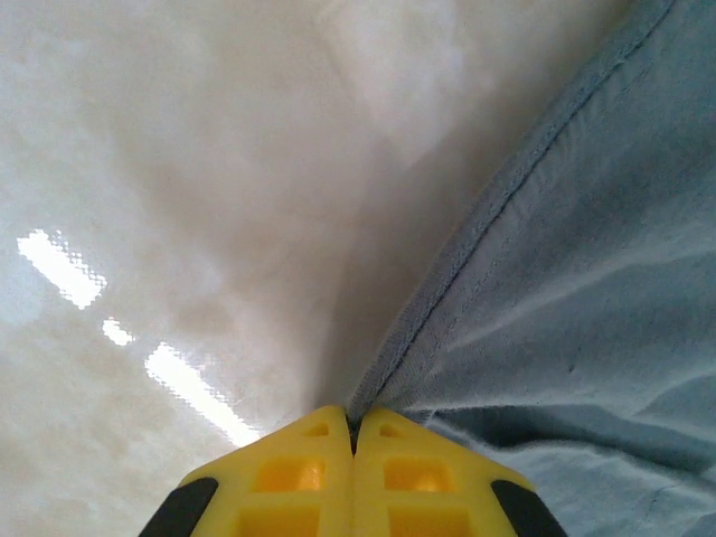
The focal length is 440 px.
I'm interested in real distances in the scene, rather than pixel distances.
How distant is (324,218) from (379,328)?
3.4 centimetres

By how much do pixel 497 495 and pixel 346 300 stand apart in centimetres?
6.5

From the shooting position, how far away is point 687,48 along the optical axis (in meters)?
0.109

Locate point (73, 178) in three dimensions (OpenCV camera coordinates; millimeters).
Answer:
(-61, -21, 96)

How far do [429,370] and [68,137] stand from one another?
9.9cm

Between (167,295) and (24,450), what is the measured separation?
0.189 ft

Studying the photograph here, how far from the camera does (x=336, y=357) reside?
12.2 cm

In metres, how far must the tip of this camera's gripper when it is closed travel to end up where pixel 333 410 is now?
0.009

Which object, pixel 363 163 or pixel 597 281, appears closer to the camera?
pixel 363 163

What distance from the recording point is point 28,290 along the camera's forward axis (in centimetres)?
10.1

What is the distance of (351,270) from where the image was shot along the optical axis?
0.114 metres

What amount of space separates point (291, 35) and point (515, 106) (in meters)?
0.056

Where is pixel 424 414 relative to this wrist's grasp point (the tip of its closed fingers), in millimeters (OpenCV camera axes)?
(19, 4, 25)

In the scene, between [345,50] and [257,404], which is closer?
[345,50]

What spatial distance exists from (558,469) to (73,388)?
5.96 inches

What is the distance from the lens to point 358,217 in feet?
0.361

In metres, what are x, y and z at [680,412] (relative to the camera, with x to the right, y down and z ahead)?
(0.115, 0.049, 0.152)

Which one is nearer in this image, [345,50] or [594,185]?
[345,50]

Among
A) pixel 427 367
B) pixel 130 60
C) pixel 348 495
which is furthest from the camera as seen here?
pixel 427 367

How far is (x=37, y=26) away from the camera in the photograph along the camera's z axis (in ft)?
0.281

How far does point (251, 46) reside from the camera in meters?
0.094

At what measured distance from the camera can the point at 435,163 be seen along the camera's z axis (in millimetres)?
109

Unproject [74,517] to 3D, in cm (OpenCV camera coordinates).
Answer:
(-7.8, 6.9, 12.3)

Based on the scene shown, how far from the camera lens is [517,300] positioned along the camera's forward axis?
0.394 feet

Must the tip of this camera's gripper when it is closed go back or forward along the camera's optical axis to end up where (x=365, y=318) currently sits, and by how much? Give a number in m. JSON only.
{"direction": "forward", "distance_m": 0.026}

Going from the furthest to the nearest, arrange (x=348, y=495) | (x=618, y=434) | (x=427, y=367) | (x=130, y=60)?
1. (x=618, y=434)
2. (x=427, y=367)
3. (x=130, y=60)
4. (x=348, y=495)

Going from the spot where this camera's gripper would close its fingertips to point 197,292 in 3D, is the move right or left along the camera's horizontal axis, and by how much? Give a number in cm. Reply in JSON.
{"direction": "left", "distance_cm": 3.9}
